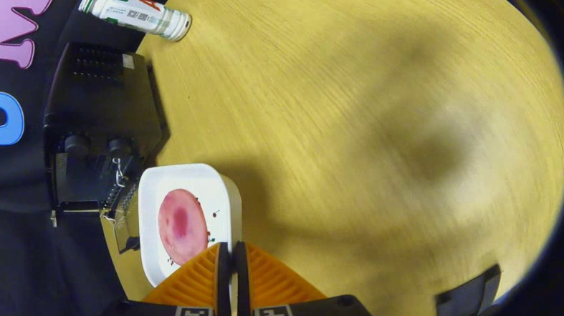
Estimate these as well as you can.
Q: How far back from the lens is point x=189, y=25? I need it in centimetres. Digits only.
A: 31.2
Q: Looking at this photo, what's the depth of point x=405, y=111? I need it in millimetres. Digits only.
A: 153
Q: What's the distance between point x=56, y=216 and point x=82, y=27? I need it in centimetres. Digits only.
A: 110.0
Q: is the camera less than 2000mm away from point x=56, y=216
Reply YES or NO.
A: YES
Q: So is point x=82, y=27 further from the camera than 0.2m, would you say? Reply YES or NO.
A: YES
